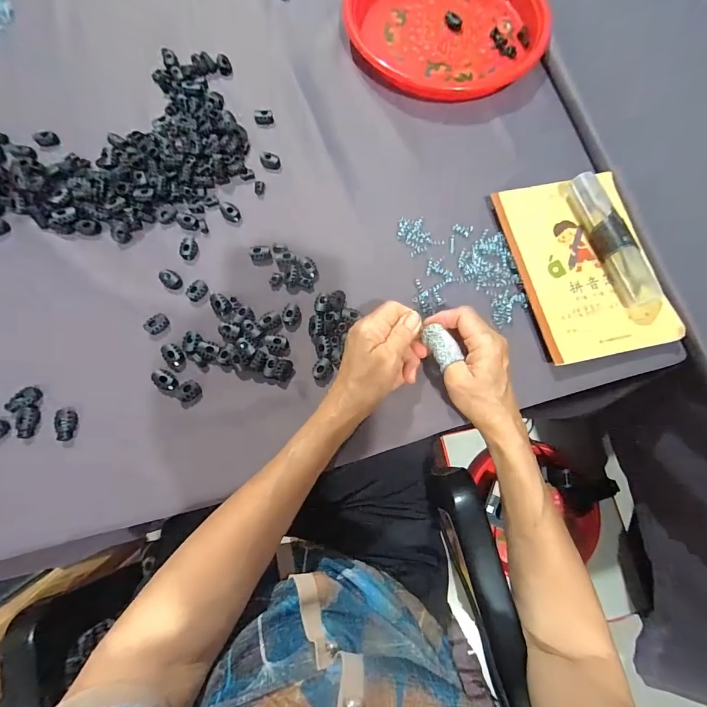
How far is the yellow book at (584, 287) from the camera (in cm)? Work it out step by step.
Opposite edges: (556, 182), (621, 353)
True span ≈ 19.4 cm
Span in pixels = sqrt((621 - 556)^2 + (353 - 182)^2) = 183 px
Focal length ≈ 370 px
Depth = focal length * true span / span in pixels = 370 * 19.4 / 183 = 39.2 cm
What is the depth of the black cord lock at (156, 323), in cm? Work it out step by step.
Opposite edges: (147, 332), (167, 317)
True span ≈ 2.5 cm
Span in pixels = sqrt((167 - 147)^2 + (332 - 317)^2) = 25 px
Depth = focal length * true span / span in pixels = 370 * 2.5 / 25 = 37.0 cm
